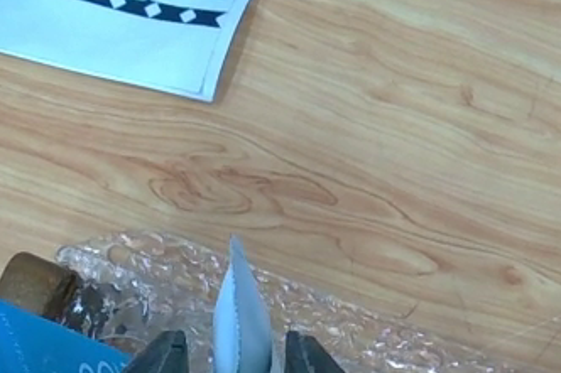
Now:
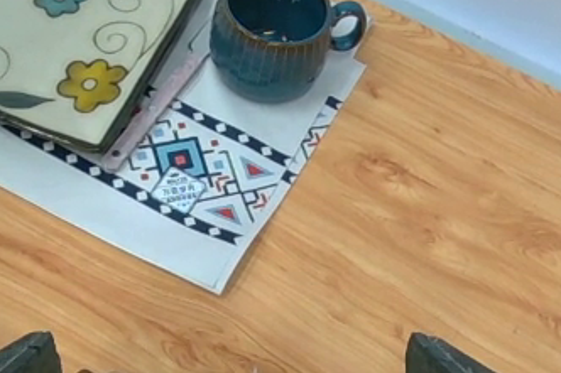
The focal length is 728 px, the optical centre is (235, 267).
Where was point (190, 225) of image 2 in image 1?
[154, 15]
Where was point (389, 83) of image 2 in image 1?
out of view
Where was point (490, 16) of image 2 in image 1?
out of view
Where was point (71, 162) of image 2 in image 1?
out of view
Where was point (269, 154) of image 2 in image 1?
out of view
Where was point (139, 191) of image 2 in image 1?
out of view
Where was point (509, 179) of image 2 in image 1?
out of view
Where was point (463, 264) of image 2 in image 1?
out of view
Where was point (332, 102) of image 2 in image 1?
out of view
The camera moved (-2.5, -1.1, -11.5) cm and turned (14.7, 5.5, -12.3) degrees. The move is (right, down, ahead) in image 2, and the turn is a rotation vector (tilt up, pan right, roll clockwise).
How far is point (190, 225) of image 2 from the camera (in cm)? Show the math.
Same point in image 1: (154, 15)
Lens distortion: small
With the camera's turn undone = (154, 15) rotated by (-14.7, -5.5, 12.3) degrees = (123, 190)
Shift in x = 123 − 190 = -67 px
Pixels from centre = 123 − 235 = -112 px
Depth = (focal length × move right − pixels from centre × move ahead) ÷ shift = (728 × (-2.5) − (-112) × (-11.5)) ÷ (-67) = (-1820 − 1288) ÷ (-67) = -3108 ÷ (-67) = 46.4 cm
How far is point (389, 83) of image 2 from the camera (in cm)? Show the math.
Same point in image 1: out of view, so can't triangulate
Estimated depth ≈ 55.0 cm
